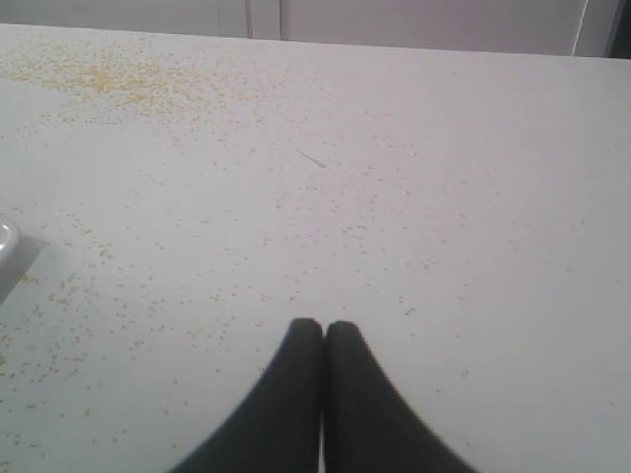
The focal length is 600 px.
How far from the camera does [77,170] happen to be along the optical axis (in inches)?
18.68

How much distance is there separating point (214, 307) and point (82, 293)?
0.268 feet

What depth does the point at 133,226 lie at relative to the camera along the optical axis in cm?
41.5

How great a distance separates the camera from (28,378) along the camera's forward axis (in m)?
0.318

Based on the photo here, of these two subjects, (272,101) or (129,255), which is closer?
(129,255)

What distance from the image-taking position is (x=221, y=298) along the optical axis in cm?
35.9

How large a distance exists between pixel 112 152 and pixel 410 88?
0.285 metres

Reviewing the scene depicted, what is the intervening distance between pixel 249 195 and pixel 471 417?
226mm

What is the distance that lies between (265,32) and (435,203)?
0.535 m

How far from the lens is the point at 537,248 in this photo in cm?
38.9

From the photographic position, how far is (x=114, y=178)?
464mm

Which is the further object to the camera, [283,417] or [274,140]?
[274,140]

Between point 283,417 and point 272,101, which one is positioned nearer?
point 283,417

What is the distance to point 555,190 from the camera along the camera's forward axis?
44.0cm

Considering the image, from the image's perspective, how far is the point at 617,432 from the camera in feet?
0.939

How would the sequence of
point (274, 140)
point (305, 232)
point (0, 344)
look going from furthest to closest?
point (274, 140) > point (305, 232) > point (0, 344)

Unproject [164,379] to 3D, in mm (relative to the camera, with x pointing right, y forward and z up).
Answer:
(-77, 315, -73)

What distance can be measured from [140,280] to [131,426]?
0.103m

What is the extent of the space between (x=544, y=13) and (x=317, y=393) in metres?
0.829

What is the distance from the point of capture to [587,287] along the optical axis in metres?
0.361

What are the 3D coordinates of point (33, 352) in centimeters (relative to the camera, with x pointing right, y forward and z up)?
(-15.1, 33.2, -6.2)

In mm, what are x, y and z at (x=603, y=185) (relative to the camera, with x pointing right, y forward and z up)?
(214, 443, 38)

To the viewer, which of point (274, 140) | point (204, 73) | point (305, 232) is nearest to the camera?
point (305, 232)
